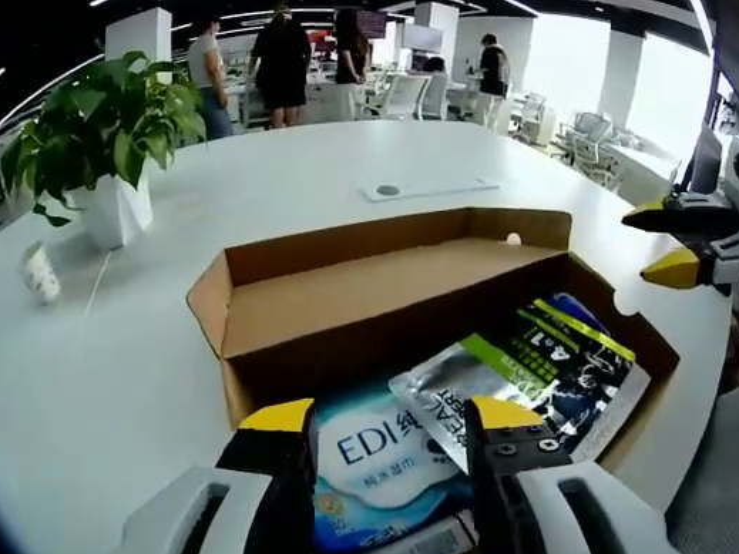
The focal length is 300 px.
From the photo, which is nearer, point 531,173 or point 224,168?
point 224,168

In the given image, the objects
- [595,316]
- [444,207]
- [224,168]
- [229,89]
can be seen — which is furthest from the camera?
[229,89]

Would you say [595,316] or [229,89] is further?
[229,89]

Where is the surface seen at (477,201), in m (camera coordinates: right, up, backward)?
(0.193, 0.135, -0.504)

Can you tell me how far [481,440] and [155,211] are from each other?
2.004 ft

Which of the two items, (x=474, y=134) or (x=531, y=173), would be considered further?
(x=474, y=134)

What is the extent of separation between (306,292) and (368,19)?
3439 mm

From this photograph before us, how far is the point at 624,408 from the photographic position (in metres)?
0.140

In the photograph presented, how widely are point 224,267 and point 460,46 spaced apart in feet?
24.630

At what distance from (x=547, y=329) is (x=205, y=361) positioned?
0.987 feet

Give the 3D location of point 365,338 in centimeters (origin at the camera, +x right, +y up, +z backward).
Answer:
(-0.3, -3.8, -18.3)

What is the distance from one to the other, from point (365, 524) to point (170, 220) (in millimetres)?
517

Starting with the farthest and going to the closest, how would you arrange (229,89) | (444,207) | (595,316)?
(229,89) → (444,207) → (595,316)

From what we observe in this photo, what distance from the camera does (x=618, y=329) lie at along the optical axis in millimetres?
192

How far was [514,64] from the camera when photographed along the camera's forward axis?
14.043 feet

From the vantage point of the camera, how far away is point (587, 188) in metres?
0.634

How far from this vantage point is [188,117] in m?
0.378

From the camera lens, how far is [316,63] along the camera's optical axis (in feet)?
14.759

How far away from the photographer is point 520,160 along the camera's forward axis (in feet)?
2.432

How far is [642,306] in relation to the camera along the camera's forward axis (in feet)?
0.997

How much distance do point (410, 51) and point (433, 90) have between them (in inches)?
40.29

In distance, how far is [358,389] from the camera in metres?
0.198

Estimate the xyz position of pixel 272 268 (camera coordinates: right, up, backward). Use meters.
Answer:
(-0.099, 0.008, -0.296)
